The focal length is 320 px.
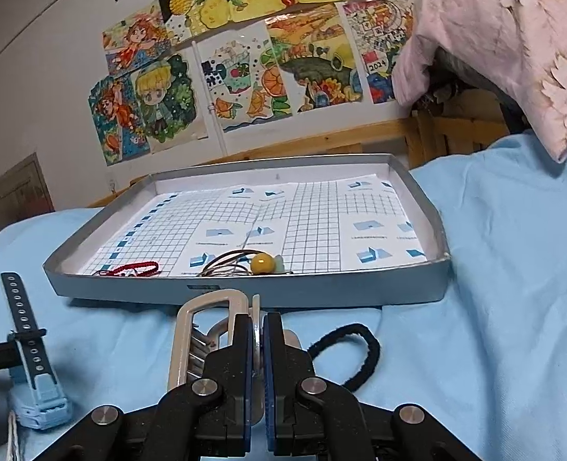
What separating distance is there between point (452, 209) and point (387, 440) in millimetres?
239

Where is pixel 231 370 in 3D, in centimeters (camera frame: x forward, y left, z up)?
(8.6, 1.4, -4.1)

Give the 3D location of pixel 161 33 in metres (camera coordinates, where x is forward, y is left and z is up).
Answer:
(0.997, 0.445, 0.761)

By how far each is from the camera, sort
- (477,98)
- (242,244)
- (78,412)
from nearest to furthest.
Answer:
(78,412) < (242,244) < (477,98)

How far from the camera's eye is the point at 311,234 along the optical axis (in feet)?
0.96

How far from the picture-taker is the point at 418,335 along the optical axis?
15.5 cm

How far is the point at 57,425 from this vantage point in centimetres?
13.8

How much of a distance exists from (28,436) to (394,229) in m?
0.34

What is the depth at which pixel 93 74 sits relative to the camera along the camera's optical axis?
3.554ft

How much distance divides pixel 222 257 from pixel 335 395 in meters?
0.21

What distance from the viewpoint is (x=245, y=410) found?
0.237ft

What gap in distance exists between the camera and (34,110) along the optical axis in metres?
1.18

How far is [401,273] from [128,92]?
1.28m

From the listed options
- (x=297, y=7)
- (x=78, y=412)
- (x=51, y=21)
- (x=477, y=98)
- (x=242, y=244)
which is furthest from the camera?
(x=51, y=21)

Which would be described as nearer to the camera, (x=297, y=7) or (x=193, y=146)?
(x=297, y=7)

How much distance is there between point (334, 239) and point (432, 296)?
0.360ft

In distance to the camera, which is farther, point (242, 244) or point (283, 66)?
point (283, 66)

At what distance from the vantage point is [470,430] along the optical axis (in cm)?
8.9

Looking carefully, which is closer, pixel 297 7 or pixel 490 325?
pixel 490 325

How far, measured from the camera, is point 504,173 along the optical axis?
0.26m

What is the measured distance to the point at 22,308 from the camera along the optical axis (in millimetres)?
148

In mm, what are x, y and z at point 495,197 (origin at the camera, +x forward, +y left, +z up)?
(230, -182, 29)

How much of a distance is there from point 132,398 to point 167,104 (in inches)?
45.41
